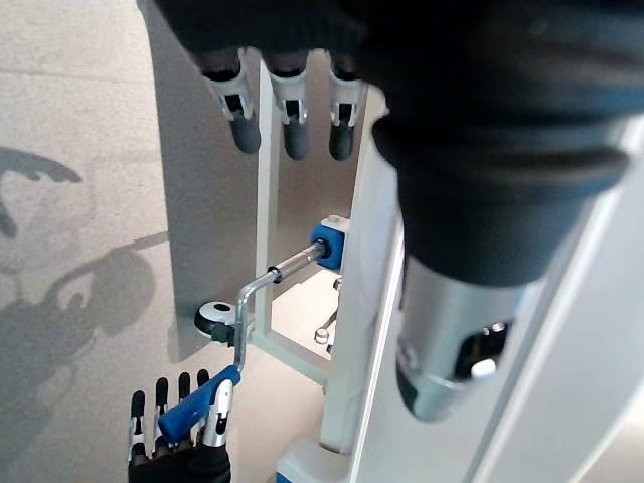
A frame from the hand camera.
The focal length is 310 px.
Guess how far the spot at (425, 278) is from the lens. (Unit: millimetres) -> Approximately 73 mm.
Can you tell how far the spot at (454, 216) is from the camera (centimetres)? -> 6 cm.
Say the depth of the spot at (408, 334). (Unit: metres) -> Depth: 0.08 m.
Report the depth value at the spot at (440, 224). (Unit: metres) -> Approximately 0.06 m.
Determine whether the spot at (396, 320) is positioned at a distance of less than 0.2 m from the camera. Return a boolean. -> false
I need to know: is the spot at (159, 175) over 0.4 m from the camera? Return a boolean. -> true
